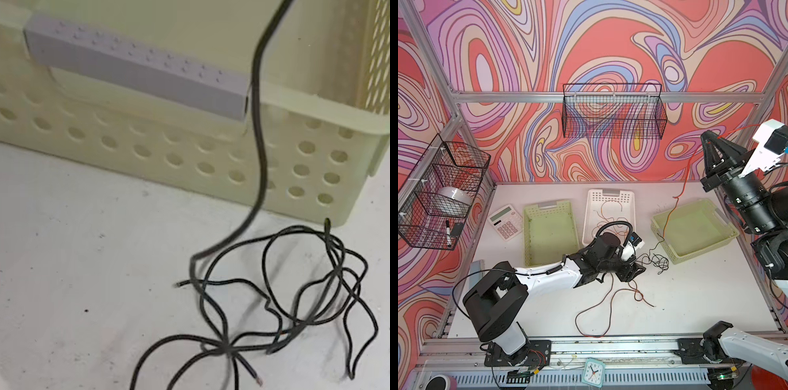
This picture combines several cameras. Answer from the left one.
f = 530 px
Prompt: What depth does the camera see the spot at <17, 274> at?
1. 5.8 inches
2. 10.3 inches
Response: 2.

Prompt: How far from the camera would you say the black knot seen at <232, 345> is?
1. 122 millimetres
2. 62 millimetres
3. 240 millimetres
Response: 3.

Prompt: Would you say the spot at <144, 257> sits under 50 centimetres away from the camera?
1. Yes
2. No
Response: 1.

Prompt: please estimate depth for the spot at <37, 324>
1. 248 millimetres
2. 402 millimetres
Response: 1.

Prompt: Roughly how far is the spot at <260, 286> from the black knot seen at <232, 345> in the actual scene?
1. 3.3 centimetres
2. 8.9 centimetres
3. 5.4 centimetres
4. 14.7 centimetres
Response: 1.

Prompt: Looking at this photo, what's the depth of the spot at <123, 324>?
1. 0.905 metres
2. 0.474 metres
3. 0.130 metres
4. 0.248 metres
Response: 4.

